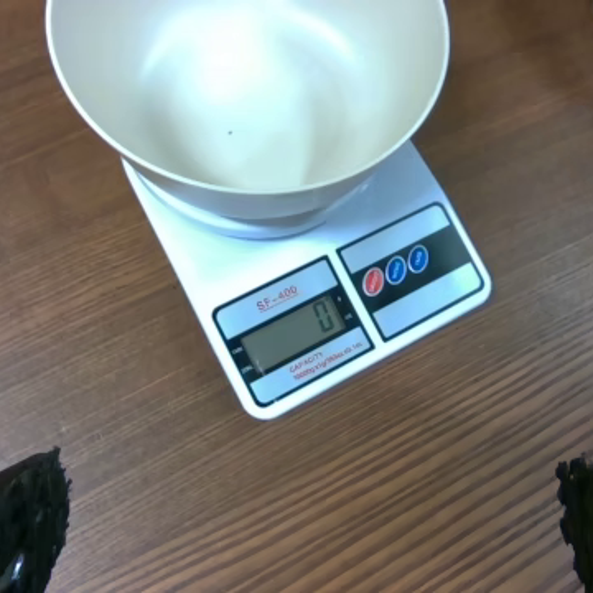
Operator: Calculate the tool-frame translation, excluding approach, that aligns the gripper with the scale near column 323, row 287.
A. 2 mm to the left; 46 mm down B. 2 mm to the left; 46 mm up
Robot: A.
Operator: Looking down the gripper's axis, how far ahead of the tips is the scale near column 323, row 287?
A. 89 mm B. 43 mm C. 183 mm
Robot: C.
